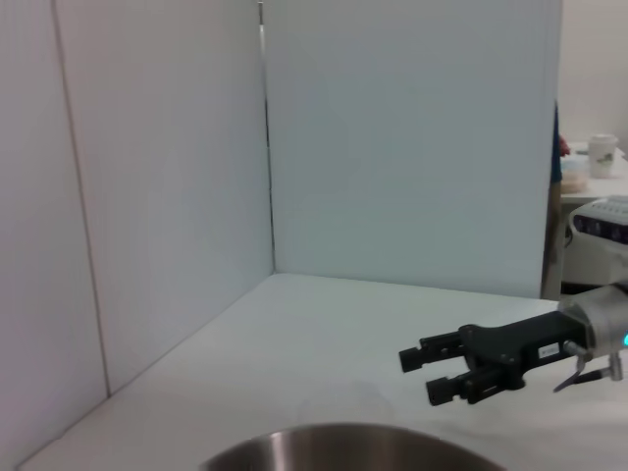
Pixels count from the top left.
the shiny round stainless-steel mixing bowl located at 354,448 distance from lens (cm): 39
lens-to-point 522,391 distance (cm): 59
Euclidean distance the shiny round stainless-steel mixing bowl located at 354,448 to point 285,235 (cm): 57
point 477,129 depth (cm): 79
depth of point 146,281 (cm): 64
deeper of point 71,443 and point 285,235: point 285,235
